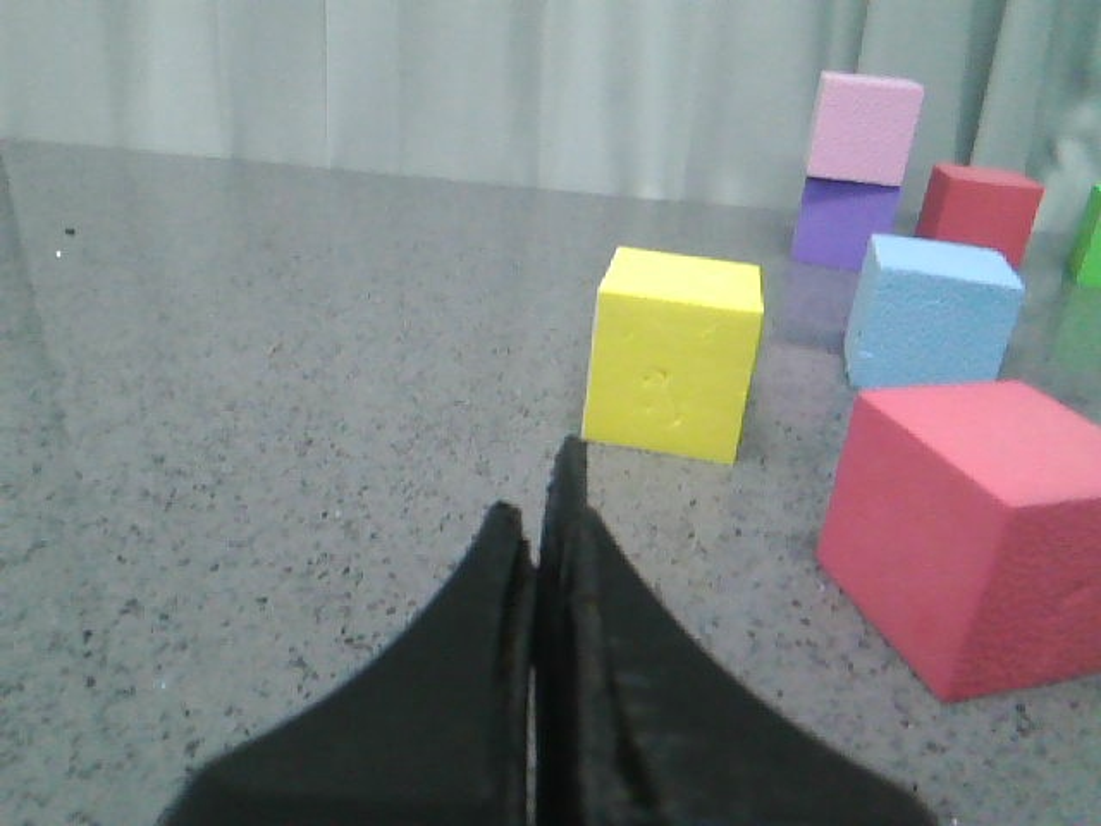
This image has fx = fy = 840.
Input: From the camera's point of view, which is nearer: the yellow cube or the pebbled blue block? Reply in plain English.
Output: Pretty sure it's the yellow cube.
Input: How much distance lies between the yellow cube at pixel (671, 353) and the pebbled blue block at pixel (929, 310), point to point? Measure in cm. Round it. Reply in plain English.
Output: I'd say 14cm.
Input: Looking at the yellow cube, how wide is it? Measure in cm. Round it. Reply in plain English.
Output: Roughly 6cm.
